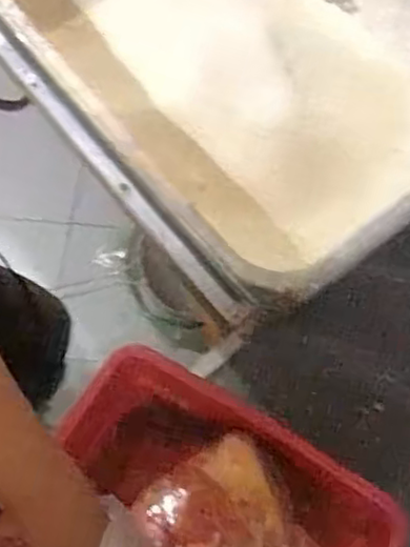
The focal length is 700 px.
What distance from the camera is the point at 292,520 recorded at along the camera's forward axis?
528 millimetres

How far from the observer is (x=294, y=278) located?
485 mm

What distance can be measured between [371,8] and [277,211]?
9.00 inches

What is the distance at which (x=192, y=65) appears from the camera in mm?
743

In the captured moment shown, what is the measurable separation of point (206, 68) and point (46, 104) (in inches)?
6.66

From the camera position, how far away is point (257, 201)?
0.644 meters

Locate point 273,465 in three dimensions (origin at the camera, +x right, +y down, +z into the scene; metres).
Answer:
(0.053, 0.147, 0.547)

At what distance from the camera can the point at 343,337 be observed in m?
0.626

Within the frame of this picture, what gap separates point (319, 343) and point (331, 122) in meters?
0.224

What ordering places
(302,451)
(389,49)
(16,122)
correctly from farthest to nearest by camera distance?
(16,122) > (389,49) > (302,451)

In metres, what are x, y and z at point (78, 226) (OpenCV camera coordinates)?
(-0.286, -0.107, 1.582)

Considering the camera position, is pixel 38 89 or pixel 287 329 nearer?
pixel 287 329

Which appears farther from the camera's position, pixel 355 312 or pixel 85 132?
pixel 85 132

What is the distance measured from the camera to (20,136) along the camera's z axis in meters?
1.573

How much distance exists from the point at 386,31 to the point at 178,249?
0.962ft

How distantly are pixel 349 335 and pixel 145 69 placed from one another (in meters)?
0.367

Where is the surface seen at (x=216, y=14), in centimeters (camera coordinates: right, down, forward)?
(1.2, -27.8, 74.6)

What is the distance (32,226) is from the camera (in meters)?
1.590

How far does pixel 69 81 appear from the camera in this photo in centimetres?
54.3

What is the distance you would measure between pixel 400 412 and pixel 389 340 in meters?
0.064

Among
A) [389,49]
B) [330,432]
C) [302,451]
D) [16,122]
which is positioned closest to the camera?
[302,451]

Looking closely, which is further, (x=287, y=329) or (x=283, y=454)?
(x=287, y=329)

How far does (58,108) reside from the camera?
0.713 metres
